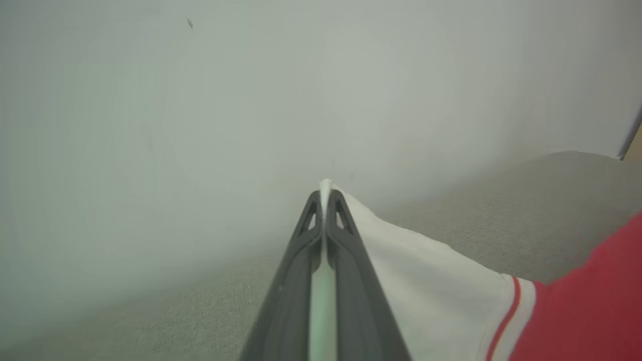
| the spot at (207, 116) depth estimate | 12 inches |
| distance from camera to the spot at (193, 255) | 15 inches |
| depth reading for the spot at (284, 48) | 12 inches |
| farther from lens, the spot at (508, 206) or the spot at (490, 255) | the spot at (508, 206) |
| sensor-to-spot at (428, 175) distance | 19 inches |
| measured depth of the spot at (67, 161) | 11 inches |
